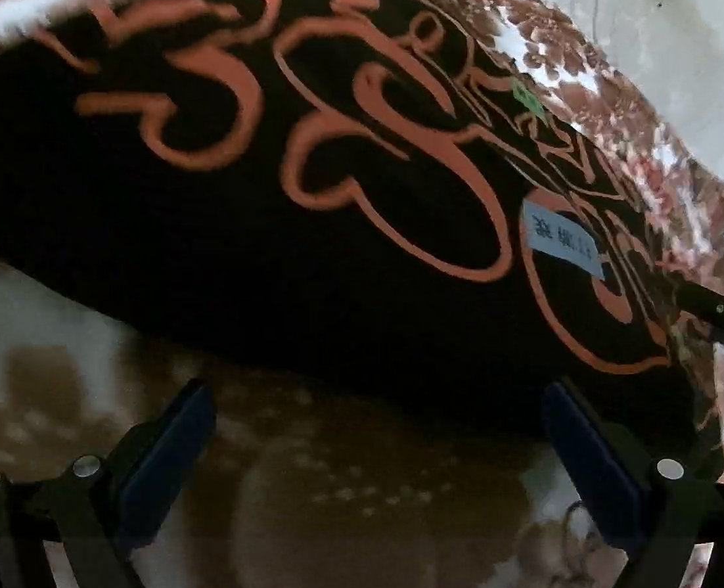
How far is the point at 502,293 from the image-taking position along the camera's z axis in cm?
13.2

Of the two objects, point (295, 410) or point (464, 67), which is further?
point (464, 67)

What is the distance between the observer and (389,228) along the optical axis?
0.130 meters

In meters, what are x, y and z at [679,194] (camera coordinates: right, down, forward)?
(0.710, -0.212, 0.674)

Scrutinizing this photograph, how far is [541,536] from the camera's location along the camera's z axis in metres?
0.150

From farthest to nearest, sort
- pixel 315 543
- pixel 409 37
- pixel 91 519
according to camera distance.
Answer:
pixel 409 37
pixel 315 543
pixel 91 519

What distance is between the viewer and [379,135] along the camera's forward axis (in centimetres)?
14.8

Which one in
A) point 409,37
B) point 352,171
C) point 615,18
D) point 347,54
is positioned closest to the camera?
point 352,171

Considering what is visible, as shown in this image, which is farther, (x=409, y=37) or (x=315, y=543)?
(x=409, y=37)

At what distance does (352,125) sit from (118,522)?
0.477 feet

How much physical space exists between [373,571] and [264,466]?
0.052 metres

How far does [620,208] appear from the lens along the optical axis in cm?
25.2

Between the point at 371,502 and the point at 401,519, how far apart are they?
14 mm

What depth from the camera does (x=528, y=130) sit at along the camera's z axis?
0.817 feet

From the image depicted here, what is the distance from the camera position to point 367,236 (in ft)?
0.415

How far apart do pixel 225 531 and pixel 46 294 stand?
9.2 cm

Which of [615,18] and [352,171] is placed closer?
[352,171]

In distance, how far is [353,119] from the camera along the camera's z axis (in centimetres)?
14.7

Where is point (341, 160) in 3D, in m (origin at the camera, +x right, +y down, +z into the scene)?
(-0.007, -0.047, 0.136)

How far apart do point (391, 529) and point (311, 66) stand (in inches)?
7.33

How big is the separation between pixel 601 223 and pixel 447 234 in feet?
0.480

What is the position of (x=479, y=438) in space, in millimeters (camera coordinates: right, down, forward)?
(49, 61, 157)

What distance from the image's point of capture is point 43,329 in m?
0.097
